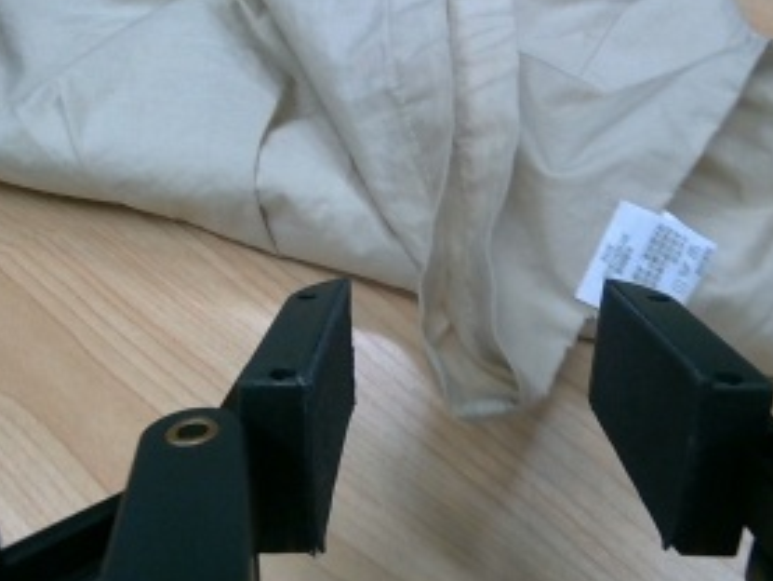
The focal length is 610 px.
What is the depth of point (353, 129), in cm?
15.6
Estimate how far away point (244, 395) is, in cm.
7.2
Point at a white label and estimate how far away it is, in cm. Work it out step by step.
Pixel: (646, 252)
Edges: (598, 244), (693, 292)
Apparent size = √((693 − 598)² + (292 − 244)²) = 106 px
Real size ≈ 2.4 cm
Distance = focal length × real size / apparent size = 610 × 2.4 / 106 = 13.8 cm
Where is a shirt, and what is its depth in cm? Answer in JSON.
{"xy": [481, 372], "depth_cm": 13.4}
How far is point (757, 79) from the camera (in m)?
0.152
